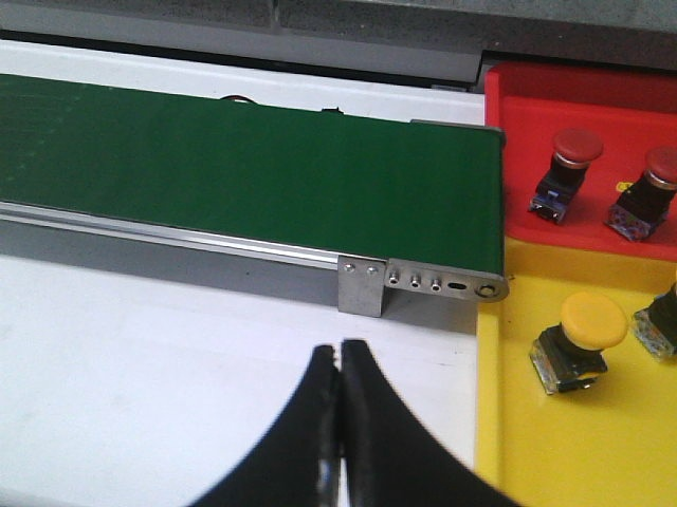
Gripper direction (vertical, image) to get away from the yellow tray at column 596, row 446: up.
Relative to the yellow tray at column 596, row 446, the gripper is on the left.
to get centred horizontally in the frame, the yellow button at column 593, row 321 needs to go left.
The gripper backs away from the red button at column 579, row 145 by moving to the left.
